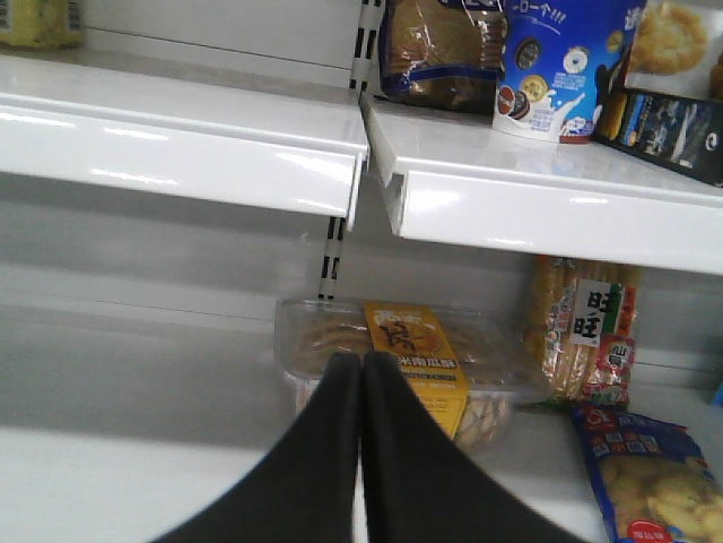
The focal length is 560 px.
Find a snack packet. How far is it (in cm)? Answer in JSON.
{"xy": [656, 491], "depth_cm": 45.8}
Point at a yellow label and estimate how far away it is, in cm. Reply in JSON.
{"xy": [408, 333], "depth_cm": 52.9}
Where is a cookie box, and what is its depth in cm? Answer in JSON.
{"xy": [314, 328], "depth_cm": 52.9}
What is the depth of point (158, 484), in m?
0.44
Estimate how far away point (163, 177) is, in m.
0.25
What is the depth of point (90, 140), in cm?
24.7
